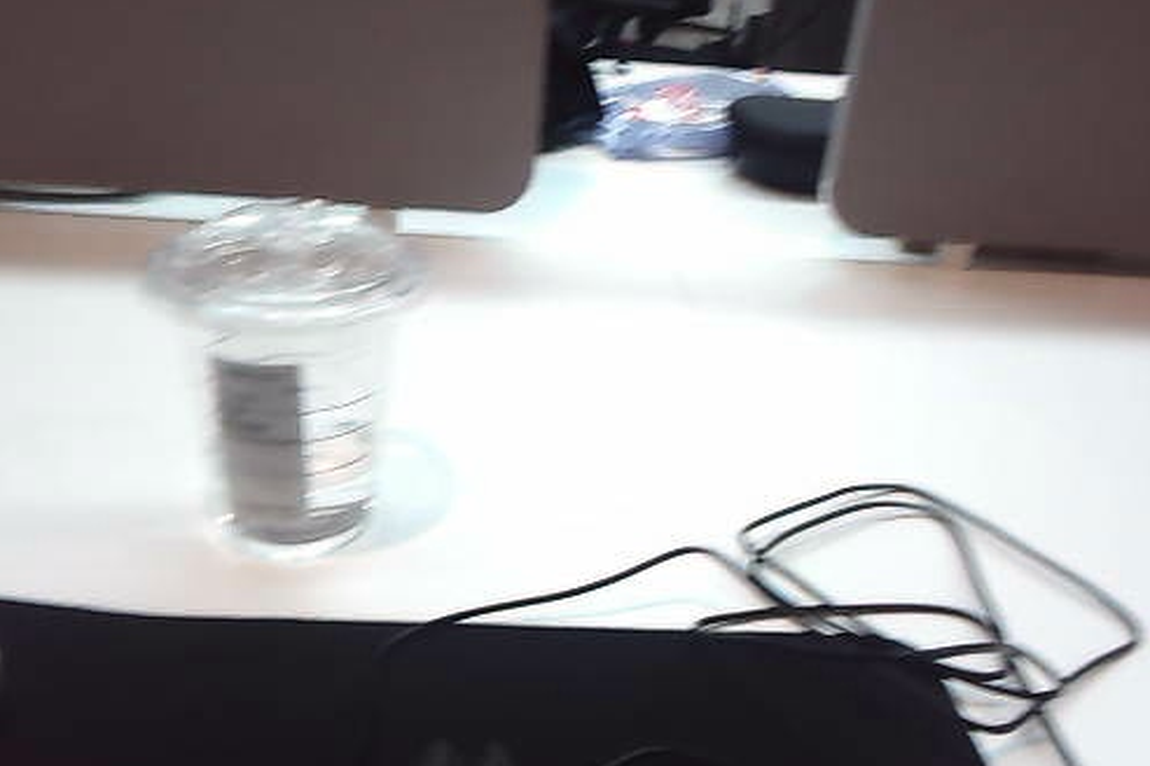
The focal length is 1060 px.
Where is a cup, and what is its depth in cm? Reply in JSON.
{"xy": [291, 290], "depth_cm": 35.2}
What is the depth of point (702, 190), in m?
0.907
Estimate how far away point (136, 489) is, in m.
0.429
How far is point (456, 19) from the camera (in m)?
0.663
